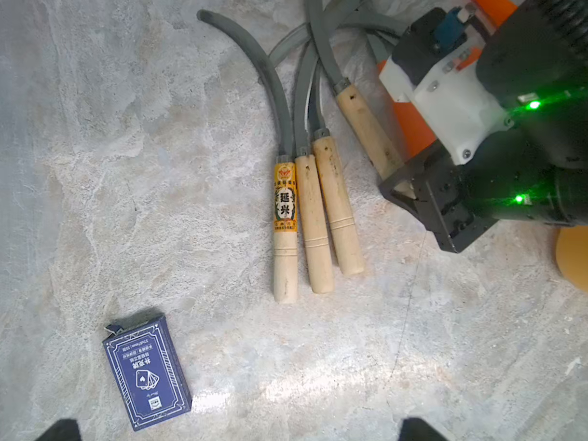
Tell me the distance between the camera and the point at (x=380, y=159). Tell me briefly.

Looks like 13.5 in.

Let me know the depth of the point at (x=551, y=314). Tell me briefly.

15.6 in from the camera.

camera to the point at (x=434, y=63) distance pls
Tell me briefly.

9.5 in from the camera.

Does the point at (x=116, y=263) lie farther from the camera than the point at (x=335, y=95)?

No.

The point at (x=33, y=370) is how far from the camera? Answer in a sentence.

The point at (x=33, y=370) sits about 11.1 in away.

